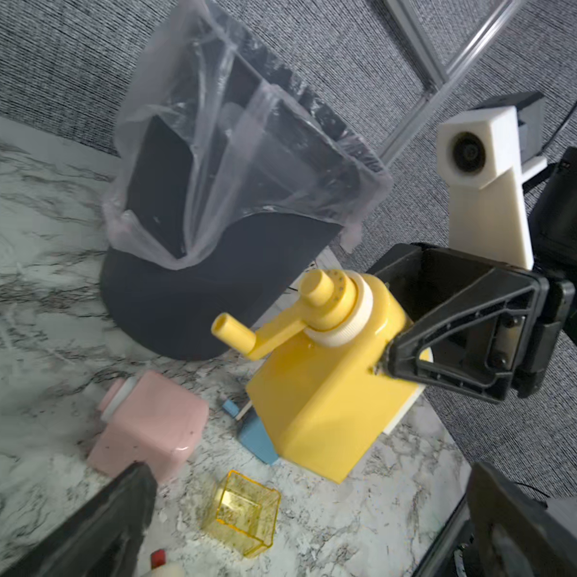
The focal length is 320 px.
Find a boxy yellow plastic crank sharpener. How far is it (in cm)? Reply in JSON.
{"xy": [322, 400], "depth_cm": 14.1}
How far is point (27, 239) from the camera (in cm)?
34.0
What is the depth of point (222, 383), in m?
0.388
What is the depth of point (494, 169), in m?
0.151
